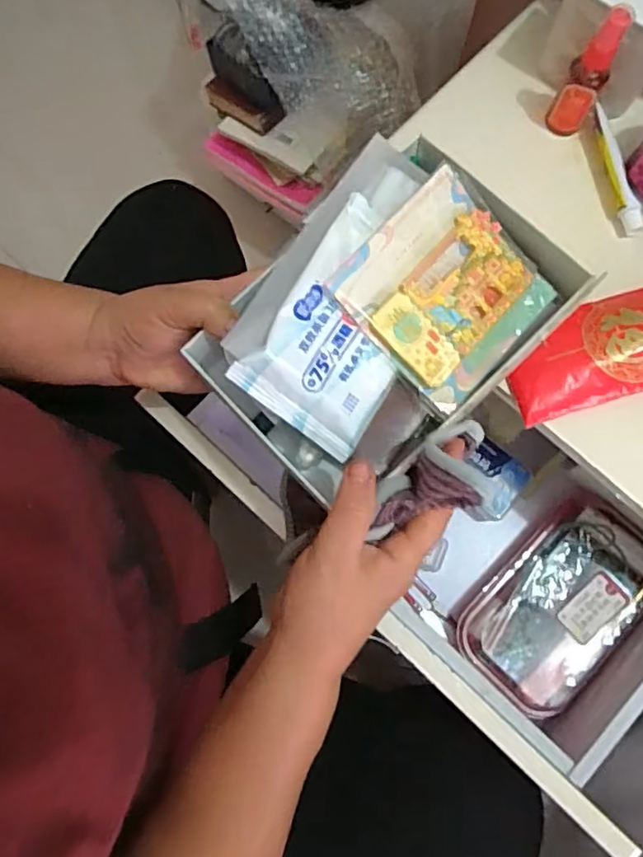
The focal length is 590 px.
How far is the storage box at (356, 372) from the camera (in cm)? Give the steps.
Edges: (504, 203), (267, 445)
Actual size: about 19.1 cm
Size in the image = sqrt((504 - 267)^2 + (445 - 203)^2) = 339 px
Distance from the camera = focal length * actual size / size in the image = 590 * 19.1 / 339 = 33.2 cm
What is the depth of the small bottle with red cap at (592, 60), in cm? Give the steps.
Edges: (567, 0), (567, 136)
Actual size: about 10.4 cm
Size in the image = 136 - 0 = 136 px
Distance from the camera = focal length * actual size / size in the image = 590 * 10.4 / 136 = 45.1 cm
